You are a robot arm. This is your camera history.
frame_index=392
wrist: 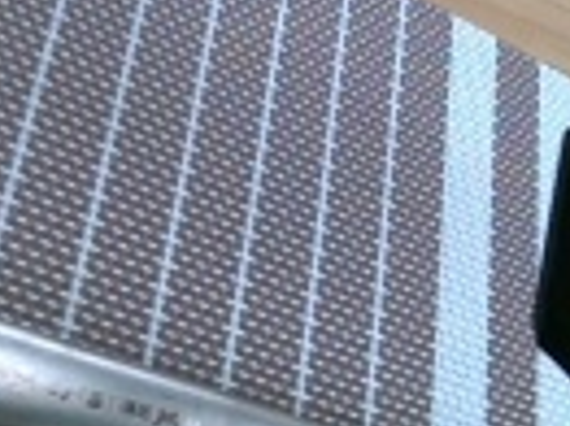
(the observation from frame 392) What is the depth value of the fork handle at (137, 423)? 5.0 inches
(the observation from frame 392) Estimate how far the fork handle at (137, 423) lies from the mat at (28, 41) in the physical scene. 2.2 inches
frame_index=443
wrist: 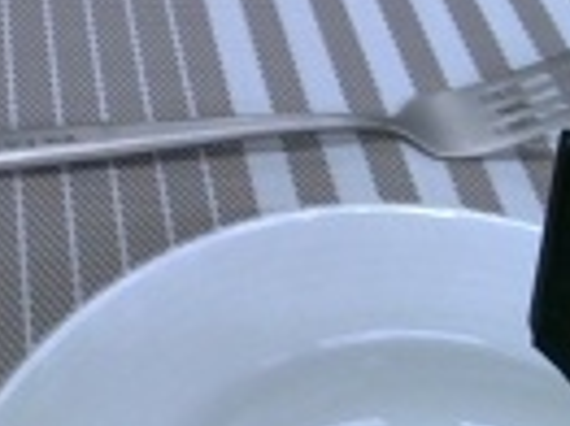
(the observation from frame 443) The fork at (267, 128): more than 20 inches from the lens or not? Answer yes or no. No
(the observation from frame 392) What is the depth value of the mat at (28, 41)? 5.3 inches
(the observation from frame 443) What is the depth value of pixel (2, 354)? 8.5 inches
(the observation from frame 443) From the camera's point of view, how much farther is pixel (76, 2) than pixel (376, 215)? 2.6 inches
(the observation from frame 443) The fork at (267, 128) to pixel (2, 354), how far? 3.9 inches
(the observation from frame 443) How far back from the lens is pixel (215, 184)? 10.1 inches
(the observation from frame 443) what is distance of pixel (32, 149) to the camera 9.7 inches
